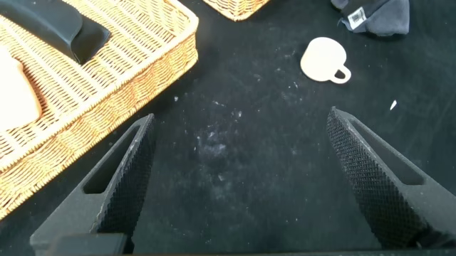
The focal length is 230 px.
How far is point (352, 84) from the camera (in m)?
0.352
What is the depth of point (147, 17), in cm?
37.0
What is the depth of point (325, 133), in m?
0.314
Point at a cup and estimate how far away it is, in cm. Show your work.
Position in the image: (322, 58)
Edges: (324, 81), (329, 38)
Size in the image = √((329 − 324)² + (81 − 38)²) = 43 px
Real size ≈ 6.3 cm
Depth = focal length × real size ÷ size in the image = 230 × 6.3 ÷ 43 = 33.7 cm
